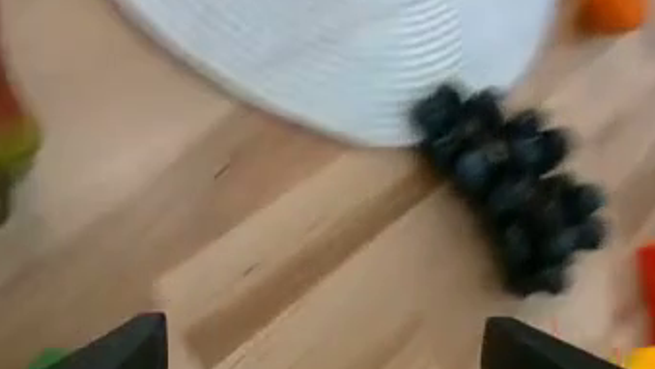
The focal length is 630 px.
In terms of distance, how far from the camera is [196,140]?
0.835 ft

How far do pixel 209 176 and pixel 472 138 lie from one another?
14.6 centimetres

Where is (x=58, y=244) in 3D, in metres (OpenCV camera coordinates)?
(-0.096, 0.021, 0.217)

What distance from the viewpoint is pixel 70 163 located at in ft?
0.727

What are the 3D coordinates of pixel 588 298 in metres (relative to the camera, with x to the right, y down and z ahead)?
(0.176, 0.078, 0.432)

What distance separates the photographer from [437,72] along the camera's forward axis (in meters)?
0.349

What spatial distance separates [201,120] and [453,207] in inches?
6.17

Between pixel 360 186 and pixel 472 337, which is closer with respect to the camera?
pixel 360 186

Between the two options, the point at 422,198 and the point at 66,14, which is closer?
the point at 66,14

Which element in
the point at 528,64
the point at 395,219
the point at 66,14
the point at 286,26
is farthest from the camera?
the point at 528,64

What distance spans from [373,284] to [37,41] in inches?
7.28

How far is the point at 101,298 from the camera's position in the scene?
22.5 centimetres

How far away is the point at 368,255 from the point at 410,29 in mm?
121

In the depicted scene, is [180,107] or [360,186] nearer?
[180,107]

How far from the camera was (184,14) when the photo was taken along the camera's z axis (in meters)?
0.254

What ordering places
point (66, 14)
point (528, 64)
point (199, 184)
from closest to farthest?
point (66, 14) < point (199, 184) < point (528, 64)

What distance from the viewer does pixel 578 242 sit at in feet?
1.165

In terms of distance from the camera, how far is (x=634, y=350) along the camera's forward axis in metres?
0.466

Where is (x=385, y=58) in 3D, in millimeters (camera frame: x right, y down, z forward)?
(28, -62, 324)

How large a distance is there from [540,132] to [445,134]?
2.08 inches

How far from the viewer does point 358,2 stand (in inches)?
12.40

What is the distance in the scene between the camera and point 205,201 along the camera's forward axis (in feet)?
0.836

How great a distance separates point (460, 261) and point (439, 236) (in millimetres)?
23
